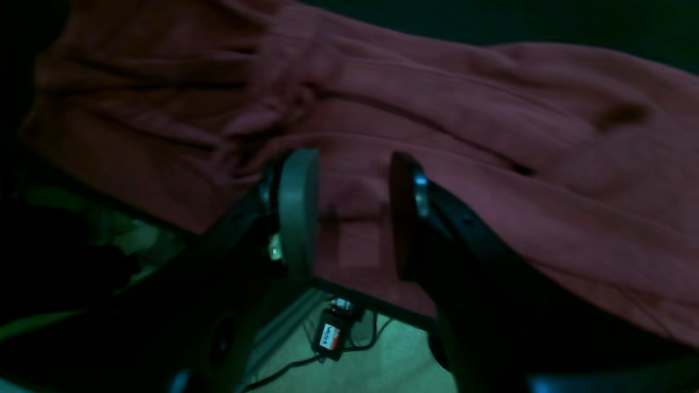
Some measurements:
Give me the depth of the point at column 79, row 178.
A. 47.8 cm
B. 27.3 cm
B
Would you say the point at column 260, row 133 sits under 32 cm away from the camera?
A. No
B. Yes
B
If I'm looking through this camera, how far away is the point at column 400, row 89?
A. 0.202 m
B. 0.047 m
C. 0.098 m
A
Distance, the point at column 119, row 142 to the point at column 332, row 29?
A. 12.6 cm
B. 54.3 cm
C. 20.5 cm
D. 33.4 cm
C
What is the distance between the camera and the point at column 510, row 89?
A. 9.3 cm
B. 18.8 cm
B
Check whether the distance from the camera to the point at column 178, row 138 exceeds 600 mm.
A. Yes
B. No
B
